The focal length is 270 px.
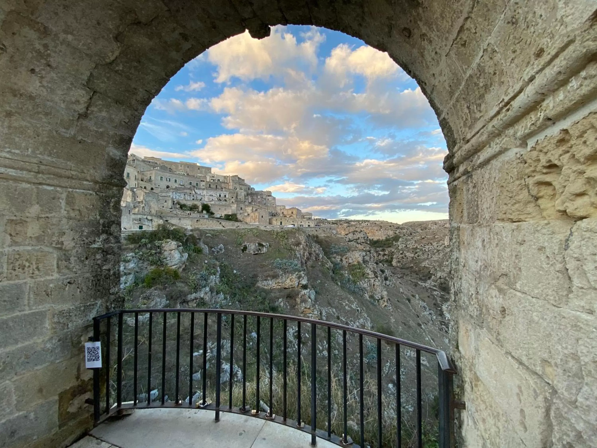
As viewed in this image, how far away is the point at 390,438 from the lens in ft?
10.9

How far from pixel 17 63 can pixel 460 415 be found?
12.4 ft

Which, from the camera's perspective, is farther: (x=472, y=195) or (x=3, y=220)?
(x=3, y=220)

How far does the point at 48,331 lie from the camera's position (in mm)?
2195

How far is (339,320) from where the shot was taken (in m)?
20.8

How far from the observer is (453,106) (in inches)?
60.9

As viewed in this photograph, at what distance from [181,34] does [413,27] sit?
5.91 feet

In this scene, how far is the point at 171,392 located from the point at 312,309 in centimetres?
1298

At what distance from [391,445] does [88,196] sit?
13.0 ft

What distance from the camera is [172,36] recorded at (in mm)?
2184

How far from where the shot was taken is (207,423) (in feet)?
8.27

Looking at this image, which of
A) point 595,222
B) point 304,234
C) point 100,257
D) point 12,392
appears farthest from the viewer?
point 304,234

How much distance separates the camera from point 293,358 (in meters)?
11.6

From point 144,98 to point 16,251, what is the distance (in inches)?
64.8

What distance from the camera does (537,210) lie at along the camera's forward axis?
996 mm

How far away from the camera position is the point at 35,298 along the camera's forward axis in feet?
7.04

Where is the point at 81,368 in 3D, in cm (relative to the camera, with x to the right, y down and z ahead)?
(-198, 132, 243)

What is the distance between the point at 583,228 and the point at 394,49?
161 cm

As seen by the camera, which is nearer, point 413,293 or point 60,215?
point 60,215

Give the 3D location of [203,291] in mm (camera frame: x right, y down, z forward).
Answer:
(-6009, 4263, 16781)

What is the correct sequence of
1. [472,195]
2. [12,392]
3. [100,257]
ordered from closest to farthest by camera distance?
[472,195], [12,392], [100,257]

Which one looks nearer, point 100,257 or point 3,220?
point 3,220

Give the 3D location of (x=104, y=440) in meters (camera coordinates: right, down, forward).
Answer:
(-1.72, 1.91, 2.35)
